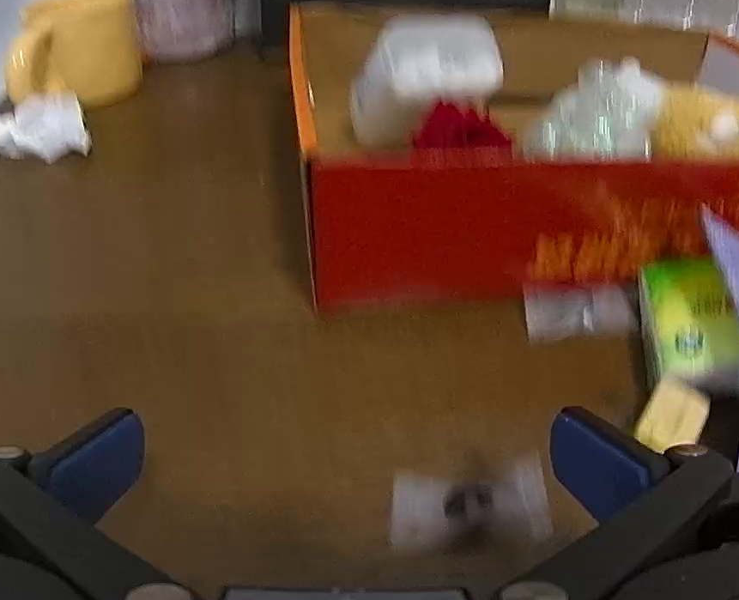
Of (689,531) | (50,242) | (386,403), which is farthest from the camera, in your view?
(50,242)

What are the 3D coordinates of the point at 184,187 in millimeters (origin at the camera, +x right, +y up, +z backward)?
(-105, 63, -348)

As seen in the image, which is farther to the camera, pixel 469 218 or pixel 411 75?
pixel 411 75

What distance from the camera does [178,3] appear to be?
0.505 metres

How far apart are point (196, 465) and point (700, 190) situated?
22.4cm

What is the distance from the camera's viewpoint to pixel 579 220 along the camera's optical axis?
0.244 metres

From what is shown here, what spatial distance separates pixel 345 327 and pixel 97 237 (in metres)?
0.146

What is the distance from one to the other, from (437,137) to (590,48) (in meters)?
0.207

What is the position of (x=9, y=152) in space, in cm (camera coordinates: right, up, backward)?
(-24.7, 9.8, -38.1)

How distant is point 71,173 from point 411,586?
31.8 centimetres

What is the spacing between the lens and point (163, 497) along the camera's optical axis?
0.193 meters

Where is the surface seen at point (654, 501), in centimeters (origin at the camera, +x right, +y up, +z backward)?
(4.1, -2.9, -8.2)

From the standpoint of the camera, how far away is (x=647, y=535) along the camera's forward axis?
0.242 ft

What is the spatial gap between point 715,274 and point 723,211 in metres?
0.030

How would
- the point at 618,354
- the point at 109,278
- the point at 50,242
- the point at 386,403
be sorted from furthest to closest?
the point at 50,242
the point at 109,278
the point at 618,354
the point at 386,403

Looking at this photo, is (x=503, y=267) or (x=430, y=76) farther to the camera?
(x=430, y=76)

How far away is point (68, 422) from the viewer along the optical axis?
0.213 meters

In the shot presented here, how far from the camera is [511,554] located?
179mm

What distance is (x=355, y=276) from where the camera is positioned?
0.250 m

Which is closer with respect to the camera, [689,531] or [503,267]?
[689,531]

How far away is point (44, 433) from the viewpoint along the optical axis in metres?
0.209

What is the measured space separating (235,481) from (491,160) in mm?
140

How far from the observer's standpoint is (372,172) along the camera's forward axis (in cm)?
21.9
